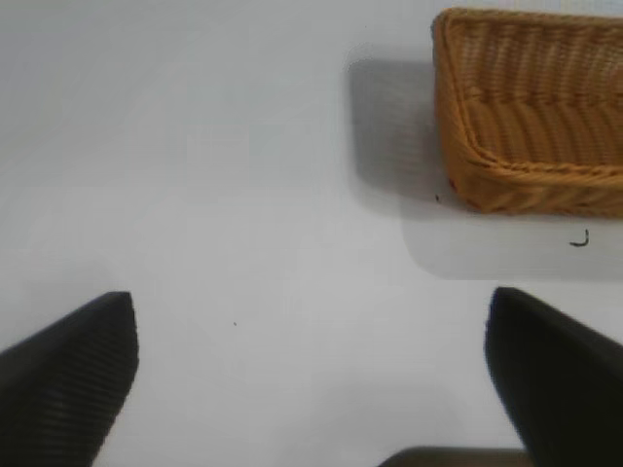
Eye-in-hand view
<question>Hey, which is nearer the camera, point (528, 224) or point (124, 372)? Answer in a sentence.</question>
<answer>Weighing point (528, 224) against point (124, 372) for camera distance, the nearer is point (124, 372).</answer>
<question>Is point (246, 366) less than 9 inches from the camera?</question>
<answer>No.</answer>
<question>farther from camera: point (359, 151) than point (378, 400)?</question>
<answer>Yes.</answer>
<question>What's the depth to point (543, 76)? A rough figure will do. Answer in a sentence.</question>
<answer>The z-distance from the camera to point (543, 76) is 20 inches.</answer>
